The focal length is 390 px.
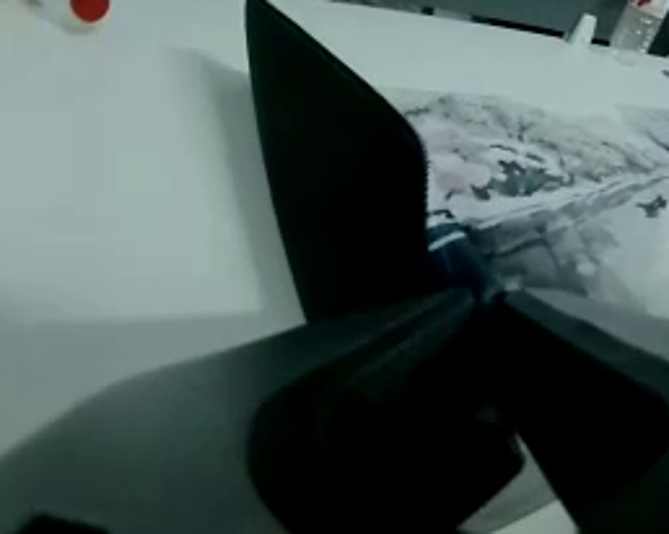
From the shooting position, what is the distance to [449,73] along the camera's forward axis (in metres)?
0.348

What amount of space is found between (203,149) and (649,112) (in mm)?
497

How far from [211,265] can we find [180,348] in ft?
0.135

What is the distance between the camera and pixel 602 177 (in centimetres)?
26.2

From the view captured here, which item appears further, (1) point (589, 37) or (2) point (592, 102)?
(1) point (589, 37)

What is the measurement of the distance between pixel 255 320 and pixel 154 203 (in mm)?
85

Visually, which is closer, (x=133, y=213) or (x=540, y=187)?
(x=133, y=213)

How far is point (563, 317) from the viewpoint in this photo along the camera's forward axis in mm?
86

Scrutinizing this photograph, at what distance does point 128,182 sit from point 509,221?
218mm

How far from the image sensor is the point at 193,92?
275 mm

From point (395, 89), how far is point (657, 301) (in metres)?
0.260

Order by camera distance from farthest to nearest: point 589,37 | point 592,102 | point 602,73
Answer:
point 589,37
point 602,73
point 592,102

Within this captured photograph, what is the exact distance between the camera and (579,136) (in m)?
0.300

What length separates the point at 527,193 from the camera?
9.59 inches

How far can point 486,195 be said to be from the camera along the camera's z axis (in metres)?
0.239

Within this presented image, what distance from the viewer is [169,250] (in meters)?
0.197

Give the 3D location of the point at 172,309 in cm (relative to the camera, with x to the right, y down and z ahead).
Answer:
(-6.8, 2.0, 18.0)

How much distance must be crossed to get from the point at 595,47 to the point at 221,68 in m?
0.627

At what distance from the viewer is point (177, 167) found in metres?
0.229

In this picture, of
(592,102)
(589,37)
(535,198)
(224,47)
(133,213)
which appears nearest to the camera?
(133,213)

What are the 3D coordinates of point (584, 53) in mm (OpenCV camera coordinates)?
(397, -332, 479)

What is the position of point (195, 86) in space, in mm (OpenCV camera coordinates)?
(-108, -122, 279)

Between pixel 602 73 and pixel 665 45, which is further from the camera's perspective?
pixel 665 45
